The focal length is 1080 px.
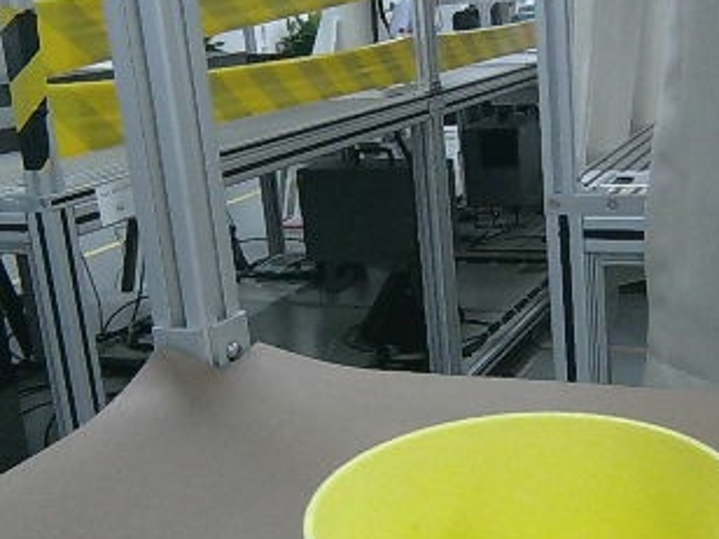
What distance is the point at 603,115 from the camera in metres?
1.23

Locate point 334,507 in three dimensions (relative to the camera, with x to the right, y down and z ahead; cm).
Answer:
(-0.4, 4.2, 19.4)

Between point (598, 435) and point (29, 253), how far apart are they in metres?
1.20

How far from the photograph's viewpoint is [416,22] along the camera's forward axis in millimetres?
2207

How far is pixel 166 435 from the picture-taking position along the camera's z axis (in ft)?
1.51

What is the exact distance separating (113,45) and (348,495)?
33.2 cm

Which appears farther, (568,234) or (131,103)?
(568,234)

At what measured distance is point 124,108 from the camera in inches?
19.27

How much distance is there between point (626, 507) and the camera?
0.21 metres

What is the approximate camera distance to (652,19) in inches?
50.90

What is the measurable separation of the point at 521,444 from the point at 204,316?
30.3cm

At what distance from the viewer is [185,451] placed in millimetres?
443

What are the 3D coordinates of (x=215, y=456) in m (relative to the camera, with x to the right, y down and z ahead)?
(-0.056, 0.074, 0.436)

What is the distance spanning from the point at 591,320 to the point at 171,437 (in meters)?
0.68

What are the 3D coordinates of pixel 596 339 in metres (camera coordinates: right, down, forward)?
(0.238, 0.070, 1.070)

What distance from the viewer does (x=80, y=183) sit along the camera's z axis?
1.36 m

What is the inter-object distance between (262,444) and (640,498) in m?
0.25

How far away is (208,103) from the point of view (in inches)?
19.64

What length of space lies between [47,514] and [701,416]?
0.823 ft
